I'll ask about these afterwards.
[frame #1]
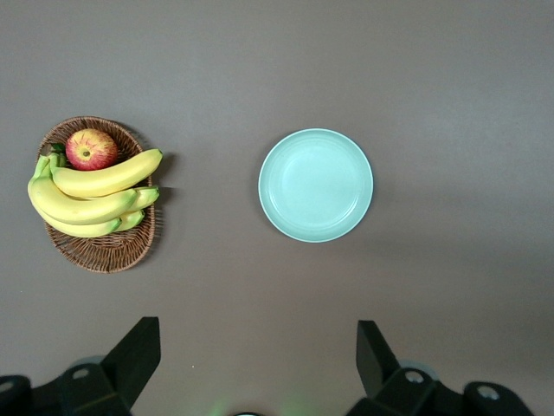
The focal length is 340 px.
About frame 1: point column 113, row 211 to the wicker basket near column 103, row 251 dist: 0.15 metres.
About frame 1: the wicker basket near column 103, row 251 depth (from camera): 0.63 metres.
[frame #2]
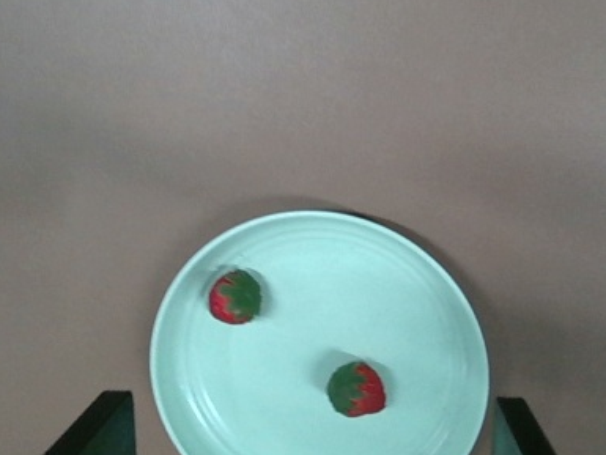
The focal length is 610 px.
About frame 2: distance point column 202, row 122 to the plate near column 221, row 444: 0.20 metres.
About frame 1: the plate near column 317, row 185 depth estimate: 0.60 metres.
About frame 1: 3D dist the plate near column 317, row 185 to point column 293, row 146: 0.08 metres.
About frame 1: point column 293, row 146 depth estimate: 0.58 metres.
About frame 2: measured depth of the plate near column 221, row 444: 0.39 metres.
